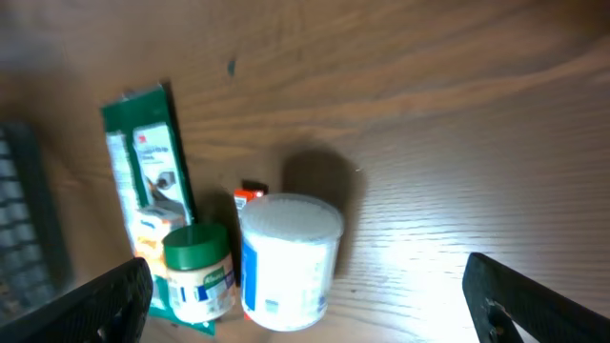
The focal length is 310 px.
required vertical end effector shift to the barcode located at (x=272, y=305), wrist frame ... Down 117 millimetres
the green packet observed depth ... 364 millimetres
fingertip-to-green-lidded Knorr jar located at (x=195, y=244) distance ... 227 millimetres
